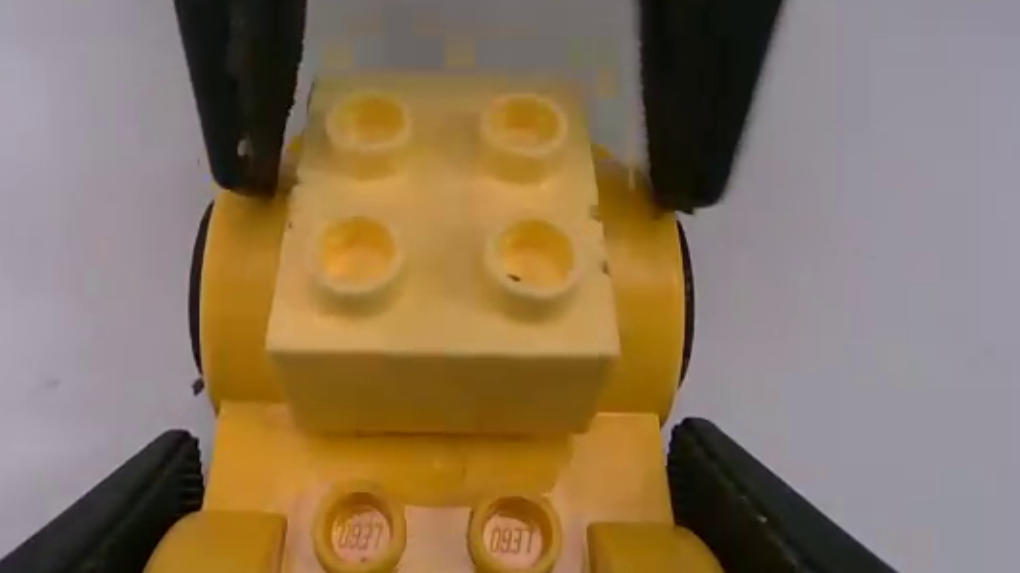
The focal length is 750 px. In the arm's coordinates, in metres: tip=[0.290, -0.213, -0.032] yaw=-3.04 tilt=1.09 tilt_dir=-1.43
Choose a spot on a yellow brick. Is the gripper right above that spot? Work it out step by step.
Yellow brick: pixel (443, 307)
Going straight down, the gripper lands at: (434, 468)
Error right in the image ≈ 0.004 m
Error up in the image ≈ 0.006 m
Image right, in the arm's axes = (cos(yaw), sin(yaw)) = (cos(-3.04), sin(-3.04)) = (-0.995, -0.101)
Image up, in the arm's axes = (-sin(yaw), cos(yaw)) = (0.101, -0.995)
Move = error right · image right + error up · image up = 0.004 · (-0.995, -0.101) + 0.006 · (0.101, -0.995) = (-0.003, -0.006) m
Goal = tip + move = (0.290, -0.213) + (-0.003, -0.006) = (0.287, -0.219) m
Length of the move = √((-0.003)² + (-0.006)²) = 0.007 m
Lined up (within 0.02 m)? 0.007 < 0.02, so yes
